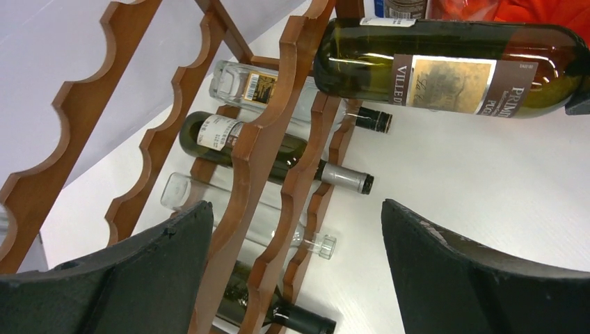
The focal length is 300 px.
Left or right of the gripper: the wine rack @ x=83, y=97?

Left

L/R offset to the black cap @ x=373, y=120 from the tips in cm? No need to be exact.

Right 11 centimeters

How far past the fingertips, in the pointing direction, is the wine rack in cm? No need to be exact.

15 centimeters

Where's the wine bottle @ x=242, y=83 relative to the claw, left or right?

Left

